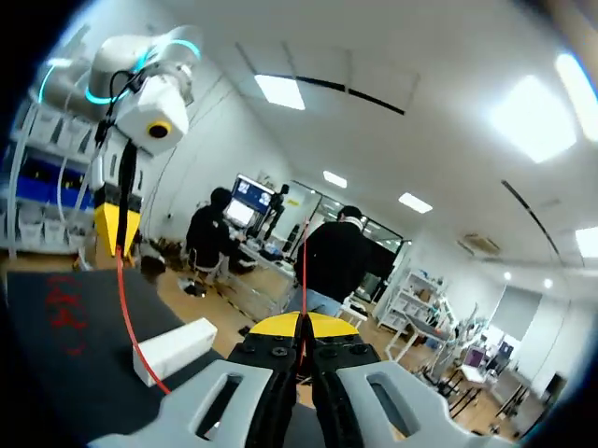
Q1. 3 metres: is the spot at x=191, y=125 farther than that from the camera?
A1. No

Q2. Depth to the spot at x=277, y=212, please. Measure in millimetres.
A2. About 3443 millimetres

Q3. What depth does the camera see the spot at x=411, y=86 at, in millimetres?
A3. About 1083 millimetres

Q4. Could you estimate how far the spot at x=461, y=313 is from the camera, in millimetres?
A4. About 3519 millimetres

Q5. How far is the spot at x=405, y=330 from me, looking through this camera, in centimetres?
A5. About 373.6 centimetres

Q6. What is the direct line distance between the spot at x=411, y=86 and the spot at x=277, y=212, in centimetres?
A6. About 283.0 centimetres

